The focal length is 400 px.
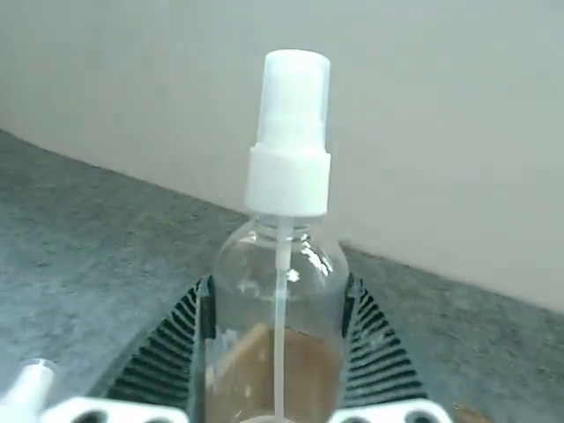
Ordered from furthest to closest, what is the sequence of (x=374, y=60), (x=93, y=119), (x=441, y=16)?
(x=93, y=119) → (x=374, y=60) → (x=441, y=16)

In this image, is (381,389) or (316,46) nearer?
(381,389)

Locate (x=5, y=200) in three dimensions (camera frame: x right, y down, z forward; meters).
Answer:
(-0.255, -0.010, 0.353)

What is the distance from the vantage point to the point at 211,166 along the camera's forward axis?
15.08 inches

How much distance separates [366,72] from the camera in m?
0.293

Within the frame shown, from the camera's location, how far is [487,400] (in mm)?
205

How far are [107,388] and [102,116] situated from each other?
16.14 inches

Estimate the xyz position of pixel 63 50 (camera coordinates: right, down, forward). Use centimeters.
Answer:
(-24.3, -17.1, 42.1)

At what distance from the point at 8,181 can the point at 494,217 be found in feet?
1.432

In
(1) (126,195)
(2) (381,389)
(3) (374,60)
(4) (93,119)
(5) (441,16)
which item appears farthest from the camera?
(4) (93,119)

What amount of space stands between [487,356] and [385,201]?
0.430 feet

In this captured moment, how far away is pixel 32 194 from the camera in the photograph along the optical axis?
370 mm

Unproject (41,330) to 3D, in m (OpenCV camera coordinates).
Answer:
(-0.137, 0.065, 0.218)

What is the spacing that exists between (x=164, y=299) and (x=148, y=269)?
3.8 centimetres

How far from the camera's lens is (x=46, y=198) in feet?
1.192

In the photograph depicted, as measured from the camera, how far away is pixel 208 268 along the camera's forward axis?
28.7 centimetres

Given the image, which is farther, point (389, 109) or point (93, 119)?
point (93, 119)

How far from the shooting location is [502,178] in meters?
0.274

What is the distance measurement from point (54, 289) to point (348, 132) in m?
0.232

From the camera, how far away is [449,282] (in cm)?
30.4

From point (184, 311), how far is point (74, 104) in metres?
0.420

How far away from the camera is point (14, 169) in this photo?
0.416 m
